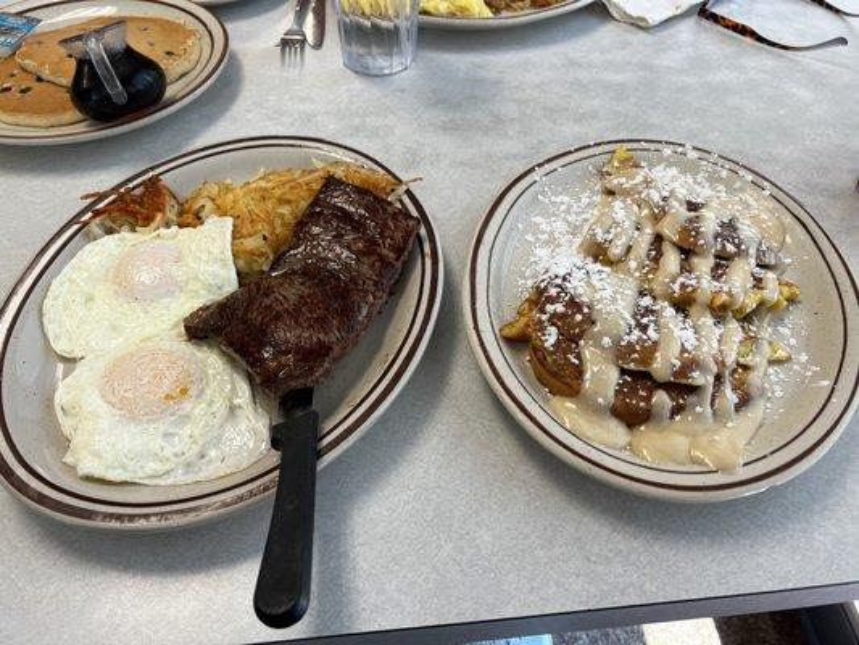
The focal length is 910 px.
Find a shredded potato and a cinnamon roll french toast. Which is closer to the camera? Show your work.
Shredded potato: at (271, 207), depth ≈ 65.2 cm
Cinnamon roll french toast: at (661, 320), depth ≈ 57.4 cm
Depths: 57.4 < 65.2
Closer: cinnamon roll french toast
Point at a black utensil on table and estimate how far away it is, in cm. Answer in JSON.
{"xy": [289, 516], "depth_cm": 46.5}
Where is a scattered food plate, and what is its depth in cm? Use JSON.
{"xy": [664, 318], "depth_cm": 57.5}
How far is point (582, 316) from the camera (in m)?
0.574
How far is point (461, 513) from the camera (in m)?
0.539
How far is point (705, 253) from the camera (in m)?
0.611
